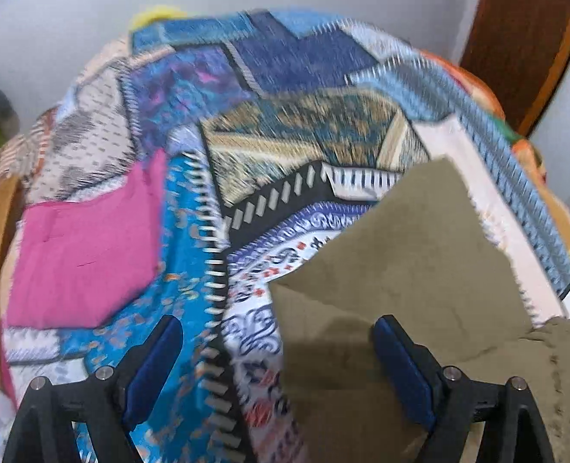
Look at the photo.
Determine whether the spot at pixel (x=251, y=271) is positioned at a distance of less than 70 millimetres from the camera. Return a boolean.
false
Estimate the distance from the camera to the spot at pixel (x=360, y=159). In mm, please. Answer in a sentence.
Its depth is about 208 millimetres.
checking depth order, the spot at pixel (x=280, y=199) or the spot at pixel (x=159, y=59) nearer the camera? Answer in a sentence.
It looks like the spot at pixel (x=280, y=199) is nearer.
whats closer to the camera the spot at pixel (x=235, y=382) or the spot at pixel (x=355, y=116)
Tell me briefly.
Should be the spot at pixel (x=235, y=382).
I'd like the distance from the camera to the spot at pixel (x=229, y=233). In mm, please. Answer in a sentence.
I'd estimate 187 millimetres.
